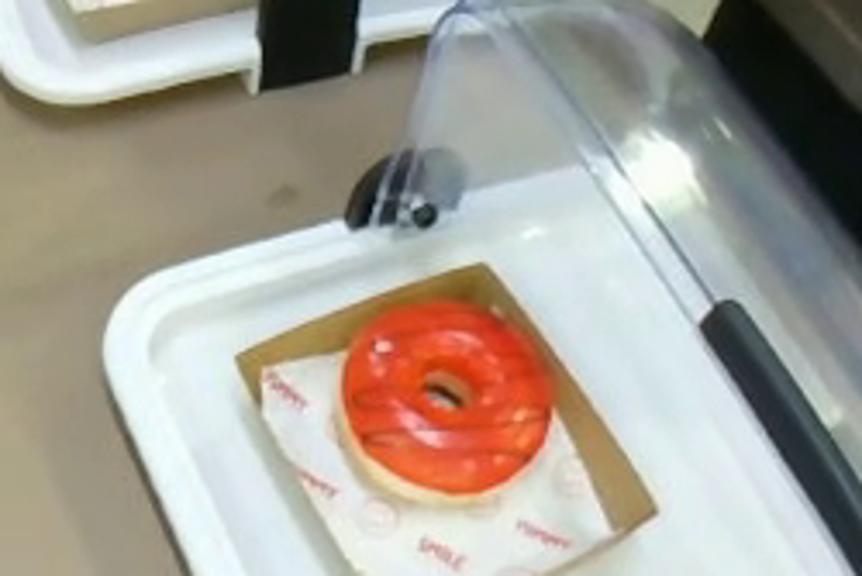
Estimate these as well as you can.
The red donut at (446,388) measures 0.09 m across.
Between the lid at (553,84) and the red donut at (446,388), the nearer to the camera turns out to be the lid.
Measured in 3D, the distance from the lid at (553,84) to the red donut at (446,388) is 0.15 m.
